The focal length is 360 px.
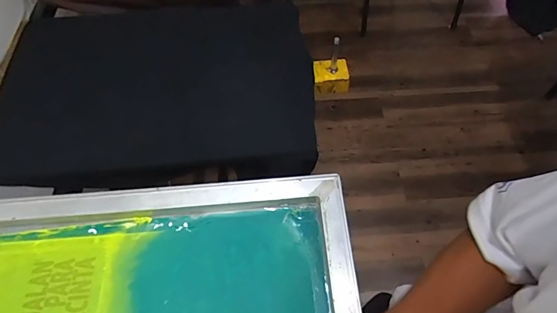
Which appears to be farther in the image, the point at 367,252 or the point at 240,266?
the point at 367,252

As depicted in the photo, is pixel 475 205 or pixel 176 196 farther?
pixel 176 196

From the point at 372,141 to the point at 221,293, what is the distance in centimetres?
125.6

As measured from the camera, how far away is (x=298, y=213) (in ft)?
1.797

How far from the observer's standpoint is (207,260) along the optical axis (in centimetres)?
51.6

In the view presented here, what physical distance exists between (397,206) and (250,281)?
3.566 feet

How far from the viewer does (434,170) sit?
1.532m

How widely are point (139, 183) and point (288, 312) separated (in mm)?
363

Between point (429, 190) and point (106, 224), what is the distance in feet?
4.455

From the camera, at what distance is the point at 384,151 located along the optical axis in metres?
1.598

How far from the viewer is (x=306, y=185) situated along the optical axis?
54.6cm

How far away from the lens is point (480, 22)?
6.762 ft

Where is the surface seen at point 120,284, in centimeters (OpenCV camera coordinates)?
(-21.6, 17.6, 50.6)

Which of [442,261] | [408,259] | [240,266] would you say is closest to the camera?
[442,261]

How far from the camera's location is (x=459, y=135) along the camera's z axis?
162.5 cm

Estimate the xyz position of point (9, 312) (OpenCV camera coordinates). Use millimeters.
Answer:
(-360, 209, 499)

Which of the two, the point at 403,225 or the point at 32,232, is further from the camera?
the point at 403,225

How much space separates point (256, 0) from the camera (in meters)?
0.901

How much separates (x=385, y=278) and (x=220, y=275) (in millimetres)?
960

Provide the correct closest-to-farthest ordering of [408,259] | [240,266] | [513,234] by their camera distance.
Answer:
[513,234] < [240,266] < [408,259]

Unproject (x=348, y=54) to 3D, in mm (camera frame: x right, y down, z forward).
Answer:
(367, -532, 1849)

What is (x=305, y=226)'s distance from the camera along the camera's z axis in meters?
0.537

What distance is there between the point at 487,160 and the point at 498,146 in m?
0.102
